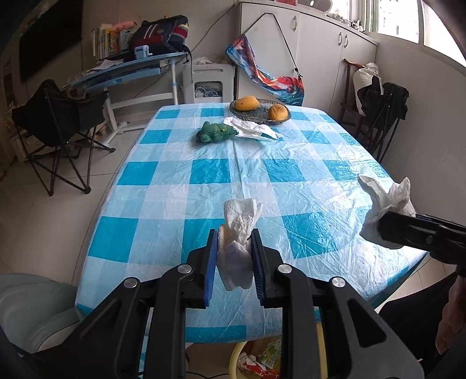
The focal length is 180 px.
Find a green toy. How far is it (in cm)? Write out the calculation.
Position in the image: (211, 132)
Opposite edges: (197, 131), (237, 131)
Apparent span = 237 - 197 = 40 px
True span ~ 6.9 cm
Distance = focal length * true span / apparent span = 180 * 6.9 / 40 = 31.1 cm
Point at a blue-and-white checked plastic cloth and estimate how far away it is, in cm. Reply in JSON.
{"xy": [174, 183], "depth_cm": 23.0}
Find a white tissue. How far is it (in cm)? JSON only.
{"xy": [241, 213], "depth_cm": 12.8}
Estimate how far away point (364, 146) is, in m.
1.101
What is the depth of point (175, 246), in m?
0.165
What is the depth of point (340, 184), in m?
0.239
